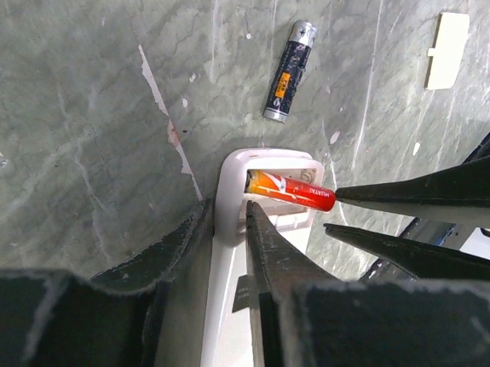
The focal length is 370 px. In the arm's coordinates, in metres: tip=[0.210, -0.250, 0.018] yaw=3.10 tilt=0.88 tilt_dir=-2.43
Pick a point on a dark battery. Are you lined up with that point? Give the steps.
Dark battery: at (291, 66)
Going straight down, the gripper lands at: (229, 208)
Offset right in the image ≈ 0.031 m
Offset up in the image ≈ 0.054 m
Image right, in the arm's axes = (cos(yaw), sin(yaw)) = (cos(3.10), sin(3.10)) = (-0.999, 0.042)
Image up, in the arm's axes = (-sin(yaw), cos(yaw)) = (-0.042, -0.999)
Move = offset right × image right + offset up × image up = 0.031 × (-0.999, 0.042) + 0.054 × (-0.042, -0.999) = (-0.033, -0.053) m
Target = tip + move = (0.210, -0.250) + (-0.033, -0.053) = (0.177, -0.303) m
Distance to move = √((-0.033)² + (-0.053)²) = 0.062 m
Lined up (within 0.02 m)? 0.062 ≥ 0.02, so no
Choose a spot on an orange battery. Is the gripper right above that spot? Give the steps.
Orange battery: at (267, 184)
Going straight down, the gripper lands at: (229, 208)
Offset right in the image ≈ 0.015 m
Offset up in the image ≈ 0.008 m
Image right, in the arm's axes = (cos(yaw), sin(yaw)) = (cos(3.10), sin(3.10)) = (-0.999, 0.042)
Image up, in the arm's axes = (-sin(yaw), cos(yaw)) = (-0.042, -0.999)
Move = offset right × image right + offset up × image up = 0.015 × (-0.999, 0.042) + 0.008 × (-0.042, -0.999) = (-0.015, -0.007) m
Target = tip + move = (0.210, -0.250) + (-0.015, -0.007) = (0.195, -0.257) m
Distance to move = √((-0.015)² + (-0.007)²) = 0.017 m
Lined up (within 0.02 m)? 0.017 < 0.02, so yes
